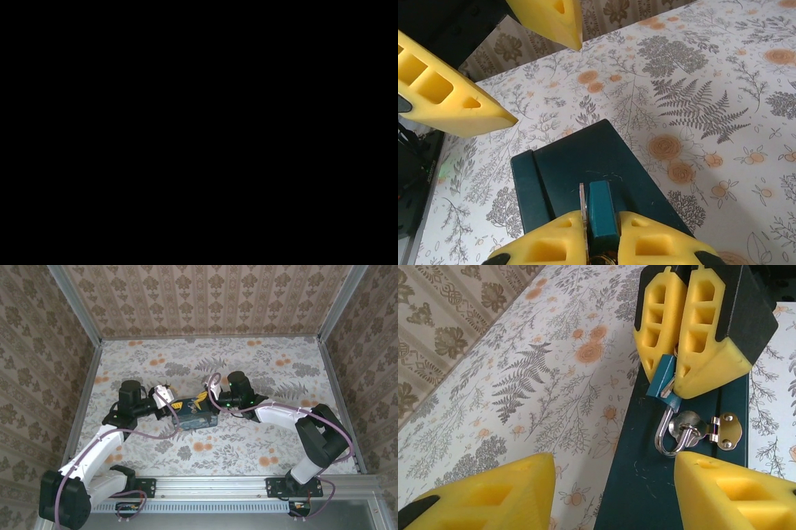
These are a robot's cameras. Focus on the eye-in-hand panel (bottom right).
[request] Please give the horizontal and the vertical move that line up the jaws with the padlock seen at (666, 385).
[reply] right 1.1 inches / up 0.2 inches
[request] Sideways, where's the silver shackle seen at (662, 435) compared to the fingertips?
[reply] right 1.1 inches
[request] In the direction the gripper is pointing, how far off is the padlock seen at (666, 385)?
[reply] ~1.9 inches
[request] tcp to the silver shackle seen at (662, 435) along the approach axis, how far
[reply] ~2.0 inches
